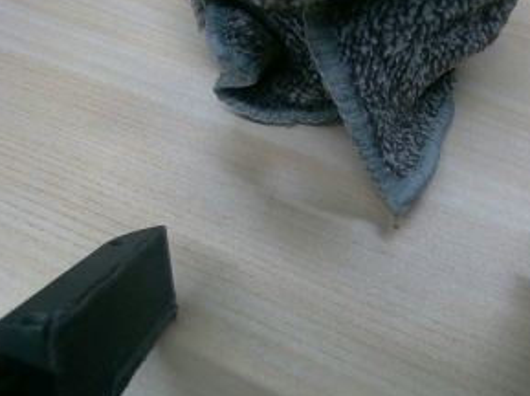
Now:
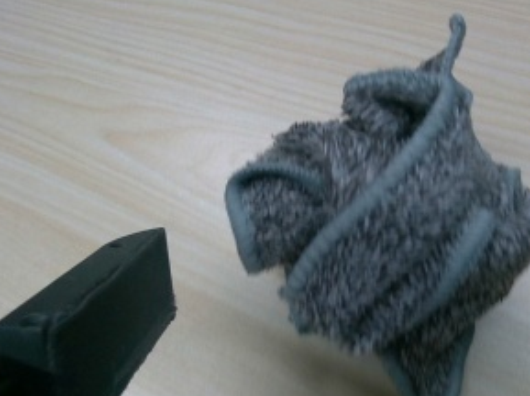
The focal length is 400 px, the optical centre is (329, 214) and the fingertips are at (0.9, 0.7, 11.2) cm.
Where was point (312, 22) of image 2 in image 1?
out of view
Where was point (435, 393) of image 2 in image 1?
[405, 162]
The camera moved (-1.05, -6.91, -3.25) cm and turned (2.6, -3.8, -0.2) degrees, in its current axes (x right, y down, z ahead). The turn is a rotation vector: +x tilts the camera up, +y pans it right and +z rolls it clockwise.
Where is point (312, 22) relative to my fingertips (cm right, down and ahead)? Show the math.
Match in image 1: out of view, so can't triangulate
Depth ≈ 25.4 cm
Right of the camera = (x - centre x) · depth / focal length = (312 - 329) · 25.4 / 400 = -1.1 cm
Down from the camera = (y - centre y) · depth / focal length = (22 - 214) · 25.4 / 400 = -12.2 cm
From the fingertips = (right, down, depth) - fingertips = (-1.1, -12.2, 25.4) - (0.9, 0.7, 11.2) = (-2.0, -12.9, 14.2) cm
If I closed now, would that point be between the fingertips? no
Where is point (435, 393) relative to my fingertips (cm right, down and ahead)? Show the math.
Match in image 1: (405, 162)
Lens distortion: small
Corrected for the turn = (405, 162) rotated by (-2.6, 3.8, 0.2) degrees = (433, 180)
Parallax in y = 180 - 393 = -213 px
Pixels from centre = 180 - 214 = -34 px
Depth = (focal length · move down - pixels from centre · move ahead) / parallax = (400 · (-6.91) - (-34) · (-3.25)) / (-213) = (-2764 - 110.5) / (-213) = -2874.5 / (-213) = 13.5 cm
Right of the camera = (x - centre x) · depth / focal length = (435 - 329) · 13.5 / 400 = 3.6 cm
Down from the camera = (y - centre y) · depth / focal length = (393 - 214) · 13.5 / 400 = 6.0 cm
From the fingertips = (right, down, depth) - fingertips = (3.6, 6.0, 13.5) - (0.9, 0.7, 11.2) = (2.7, 5.3, 2.3) cm
If I closed now, would that point be between the fingertips? no
